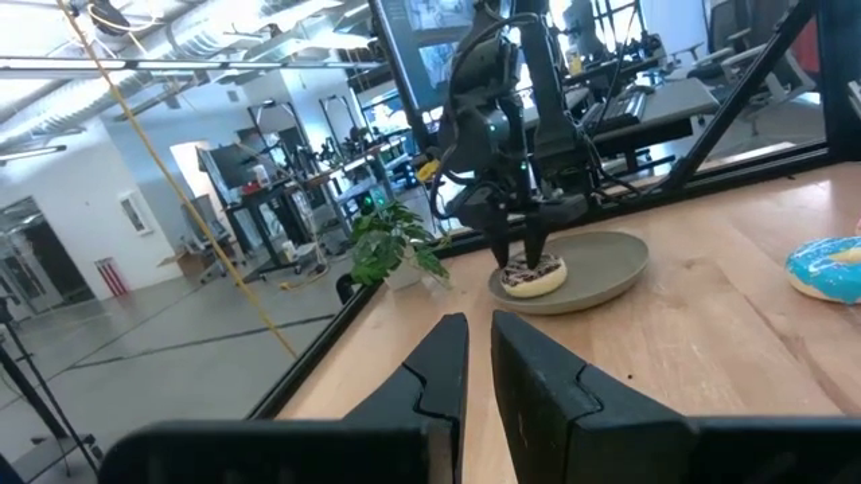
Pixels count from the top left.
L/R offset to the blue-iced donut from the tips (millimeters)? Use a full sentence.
To line the gripper up with the blue-iced donut, it needs to move 314 mm to the right.
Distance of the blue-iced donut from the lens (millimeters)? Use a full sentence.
The blue-iced donut has a depth from the camera of 359 mm.
